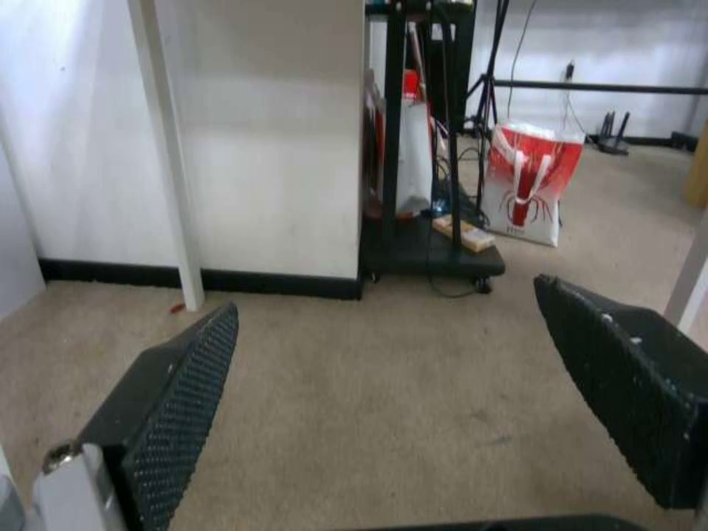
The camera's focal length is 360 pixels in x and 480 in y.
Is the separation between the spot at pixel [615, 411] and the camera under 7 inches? Yes
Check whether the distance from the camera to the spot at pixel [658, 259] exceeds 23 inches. Yes
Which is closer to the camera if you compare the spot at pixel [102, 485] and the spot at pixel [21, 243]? Looks like the spot at pixel [102, 485].
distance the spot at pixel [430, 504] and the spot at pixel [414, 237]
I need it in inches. Looks like 25.3 inches.
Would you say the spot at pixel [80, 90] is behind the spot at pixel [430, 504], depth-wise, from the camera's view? Yes
